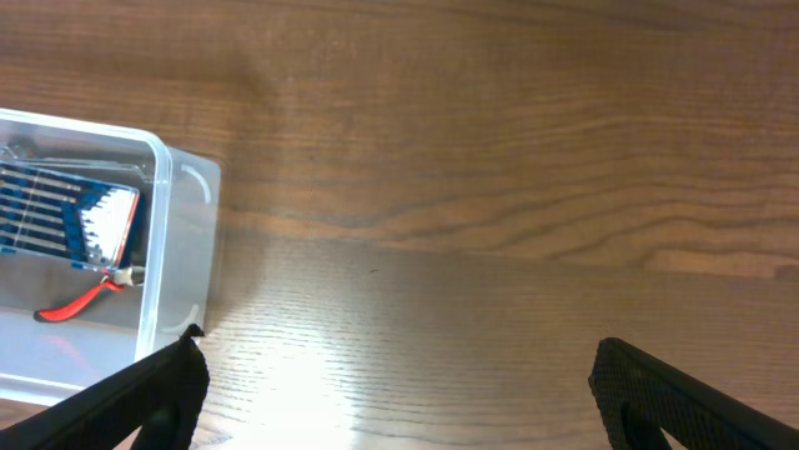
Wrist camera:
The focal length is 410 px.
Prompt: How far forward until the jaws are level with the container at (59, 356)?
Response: 20.7 centimetres

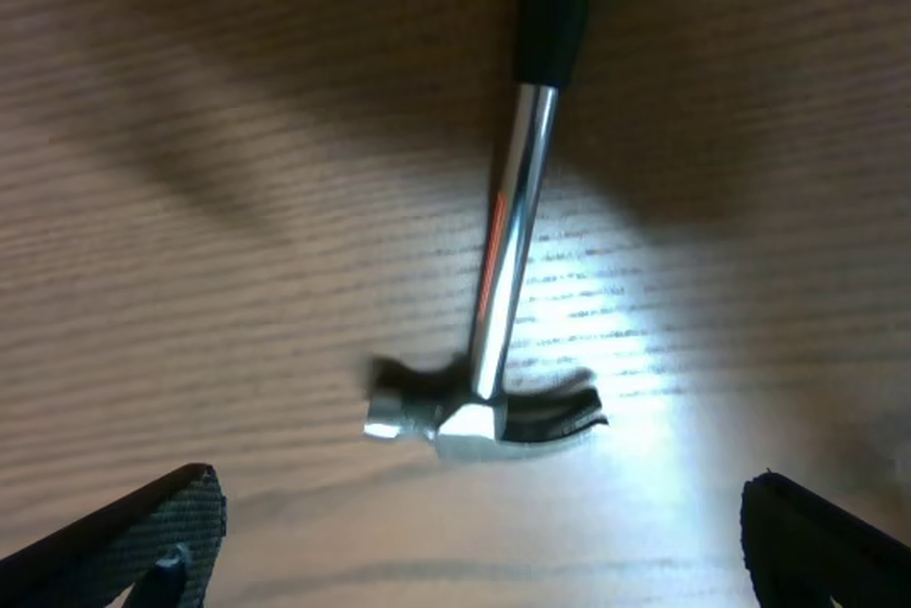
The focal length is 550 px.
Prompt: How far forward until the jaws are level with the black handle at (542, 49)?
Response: 5.6 centimetres

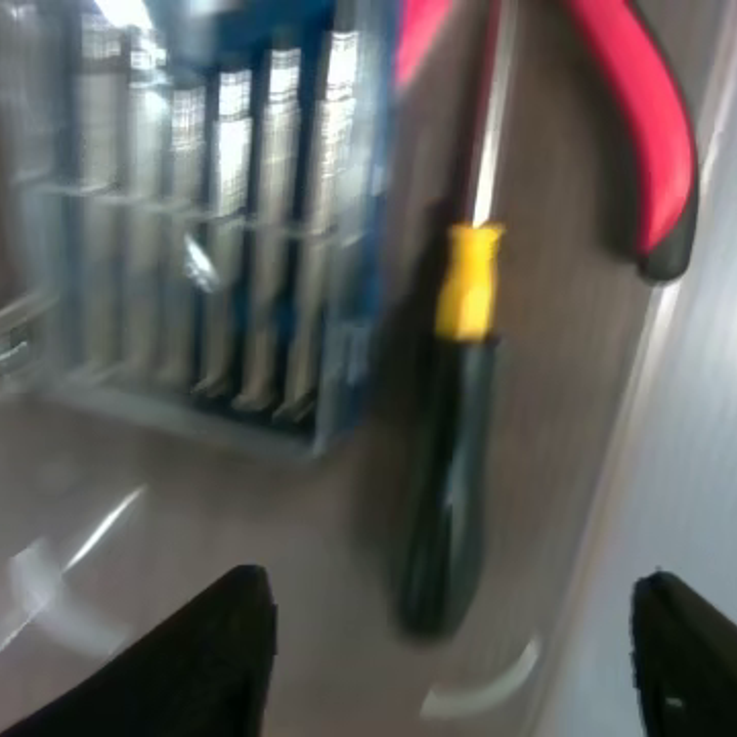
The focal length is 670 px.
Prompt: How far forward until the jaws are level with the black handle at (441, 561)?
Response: 5.9 centimetres

